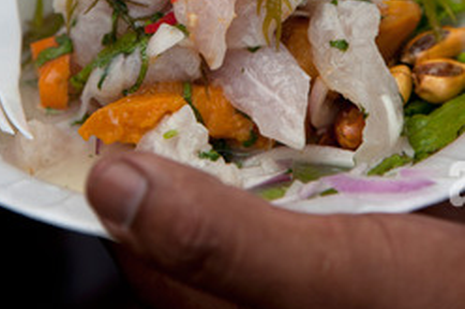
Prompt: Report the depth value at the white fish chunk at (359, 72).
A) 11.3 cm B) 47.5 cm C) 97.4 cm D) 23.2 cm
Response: B

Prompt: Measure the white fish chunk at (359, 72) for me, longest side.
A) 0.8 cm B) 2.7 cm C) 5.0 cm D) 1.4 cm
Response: C

